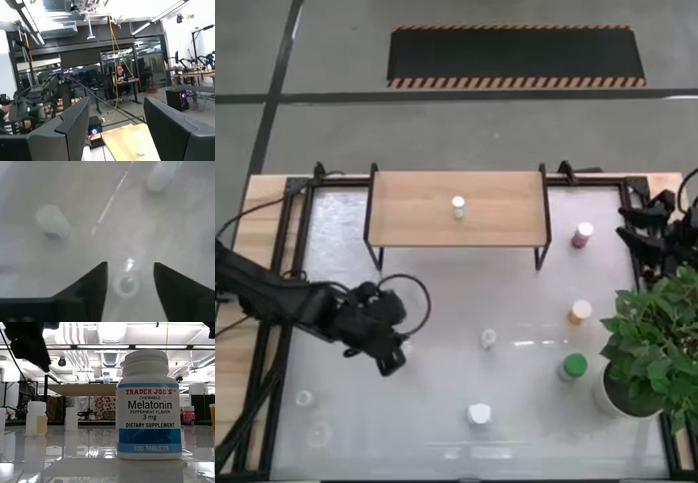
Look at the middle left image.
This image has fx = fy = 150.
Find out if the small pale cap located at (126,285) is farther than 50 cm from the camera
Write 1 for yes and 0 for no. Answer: 0
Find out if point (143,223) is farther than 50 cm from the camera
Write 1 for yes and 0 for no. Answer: 0
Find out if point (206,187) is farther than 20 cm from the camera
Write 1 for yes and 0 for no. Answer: 1
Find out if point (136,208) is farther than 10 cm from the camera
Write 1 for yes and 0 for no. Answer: 1
